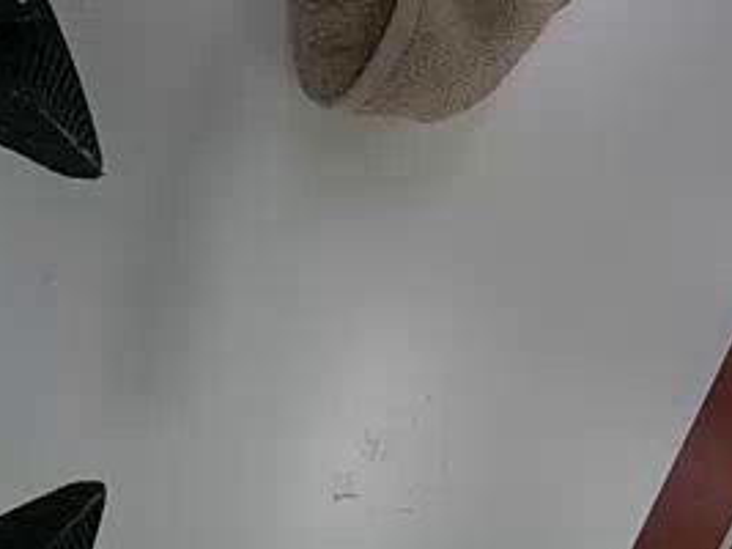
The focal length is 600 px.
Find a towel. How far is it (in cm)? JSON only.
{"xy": [401, 59], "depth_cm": 21.9}
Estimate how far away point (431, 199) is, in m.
0.31
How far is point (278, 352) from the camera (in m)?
0.29
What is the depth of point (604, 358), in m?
0.42
